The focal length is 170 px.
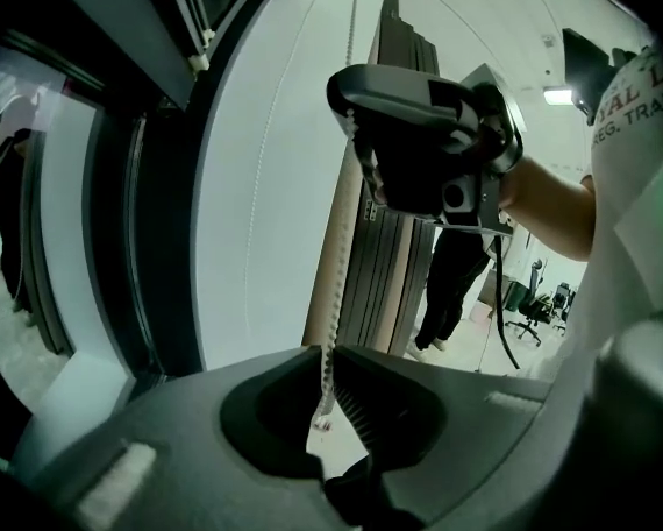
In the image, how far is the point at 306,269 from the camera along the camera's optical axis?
34.6 cm

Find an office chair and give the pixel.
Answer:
(530, 305)

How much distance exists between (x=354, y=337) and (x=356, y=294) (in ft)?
0.581

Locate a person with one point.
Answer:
[454, 282]

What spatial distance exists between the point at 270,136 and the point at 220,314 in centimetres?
31.4

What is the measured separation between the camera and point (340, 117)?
0.097 meters

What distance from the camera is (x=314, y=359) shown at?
0.089 m

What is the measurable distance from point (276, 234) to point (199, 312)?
181mm

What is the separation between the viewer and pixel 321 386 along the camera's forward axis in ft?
0.310

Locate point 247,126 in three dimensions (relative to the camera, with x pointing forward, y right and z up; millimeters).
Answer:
(225, -137, 231)

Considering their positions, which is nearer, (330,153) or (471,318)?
(330,153)

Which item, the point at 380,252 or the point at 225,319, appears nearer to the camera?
the point at 225,319

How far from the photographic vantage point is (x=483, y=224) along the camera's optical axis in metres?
0.120

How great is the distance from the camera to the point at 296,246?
12.36 inches

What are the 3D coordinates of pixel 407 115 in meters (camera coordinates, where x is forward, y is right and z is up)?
(0.087, 0.050, 0.095)

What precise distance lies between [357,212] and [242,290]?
0.309 meters

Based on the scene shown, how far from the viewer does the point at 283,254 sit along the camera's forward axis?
0.987 feet

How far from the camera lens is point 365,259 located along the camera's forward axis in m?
0.486

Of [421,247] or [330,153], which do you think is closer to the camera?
[330,153]
